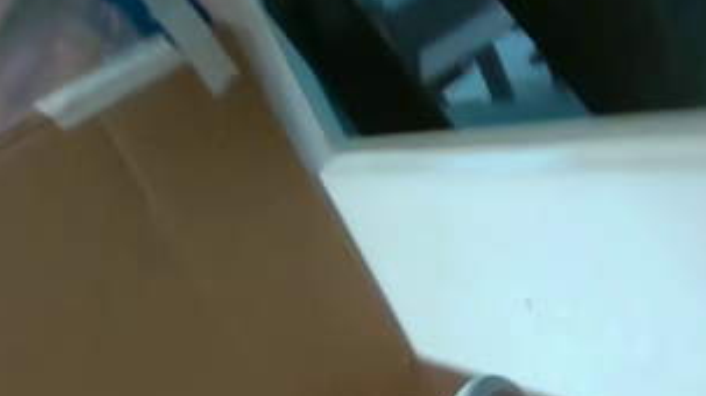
**Question:** Depth-wise, pixel (259, 338) or pixel (516, 238): which comes first?
**Answer:** Pixel (516, 238) is the nearer one.

**Question:** Estimate the camera's range to pixel (672, 150).
**Answer:** Maybe 61.2 centimeters.

**Question:** Which one is farther, camera-wise: pixel (187, 45) or pixel (527, 189)?
**Answer:** Pixel (187, 45) is more distant.

